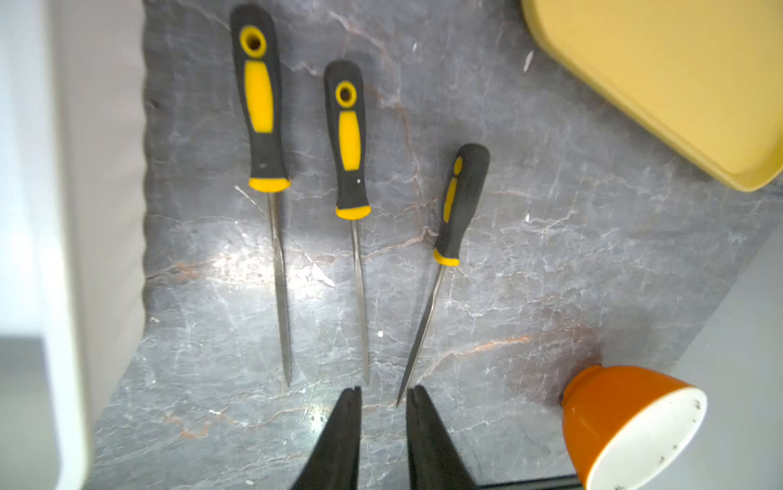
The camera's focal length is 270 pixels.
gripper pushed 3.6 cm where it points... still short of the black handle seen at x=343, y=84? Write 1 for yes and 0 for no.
1
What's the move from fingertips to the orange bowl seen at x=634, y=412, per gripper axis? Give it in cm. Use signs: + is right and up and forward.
[+18.1, -10.3, +6.5]
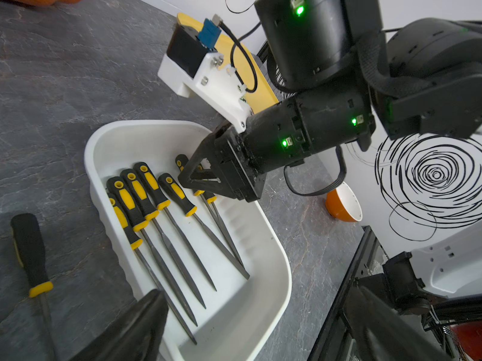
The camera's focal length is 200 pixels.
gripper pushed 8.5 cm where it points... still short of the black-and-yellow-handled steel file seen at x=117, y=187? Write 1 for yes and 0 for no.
1
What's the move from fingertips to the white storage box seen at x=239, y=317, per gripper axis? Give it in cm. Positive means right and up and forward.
[-2.0, -15.5, +8.4]
